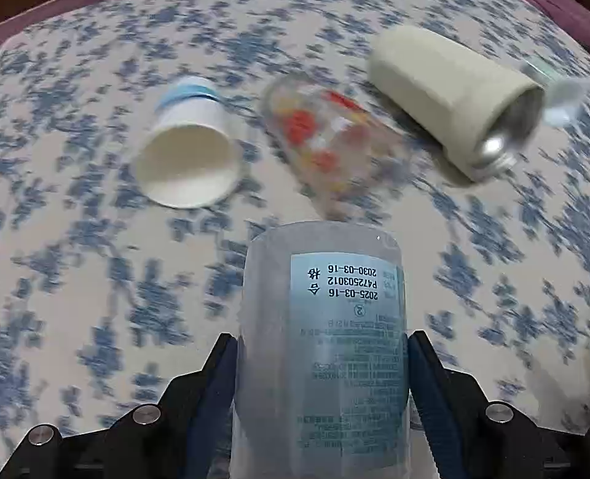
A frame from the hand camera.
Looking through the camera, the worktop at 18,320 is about 21.1 cm away.
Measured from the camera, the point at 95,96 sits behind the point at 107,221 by 8.5 cm.
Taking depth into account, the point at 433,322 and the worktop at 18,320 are 28.1 cm apart.
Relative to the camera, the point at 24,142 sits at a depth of 30.8 cm.
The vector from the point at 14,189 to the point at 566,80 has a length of 53.2 cm.
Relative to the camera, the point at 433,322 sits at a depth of 21.3 cm.
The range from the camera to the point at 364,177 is 27.0 cm.
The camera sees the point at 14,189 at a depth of 27.5 cm.
